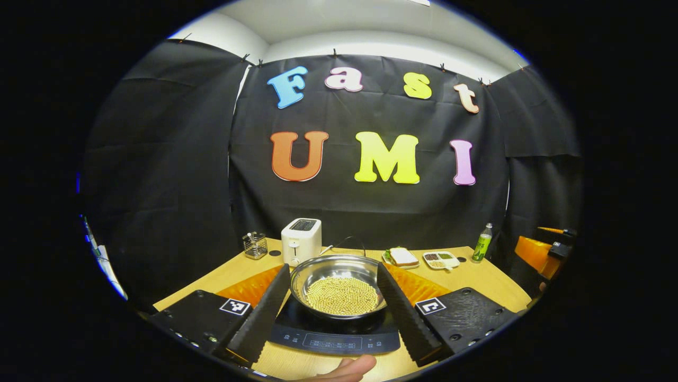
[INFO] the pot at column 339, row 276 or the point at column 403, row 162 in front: The pot at column 339, row 276
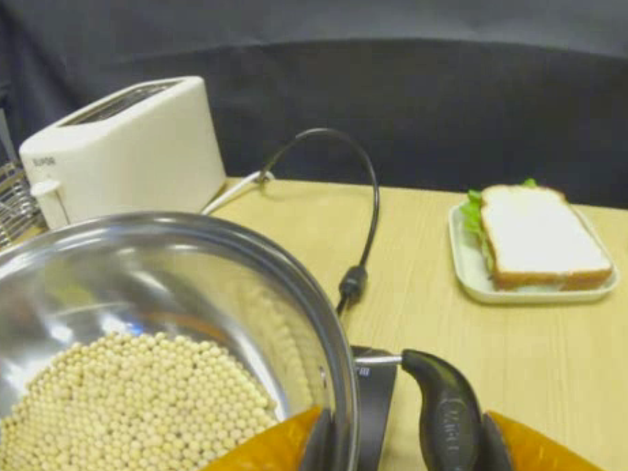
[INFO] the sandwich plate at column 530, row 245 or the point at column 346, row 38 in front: The sandwich plate at column 530, row 245
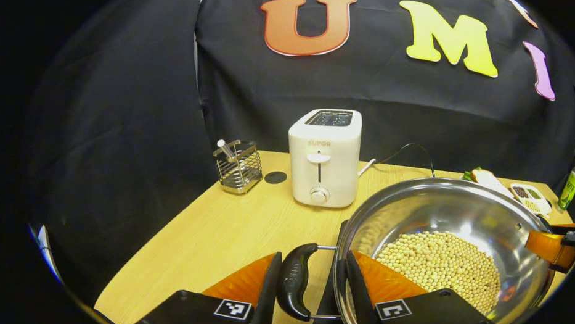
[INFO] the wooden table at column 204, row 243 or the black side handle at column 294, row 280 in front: The black side handle
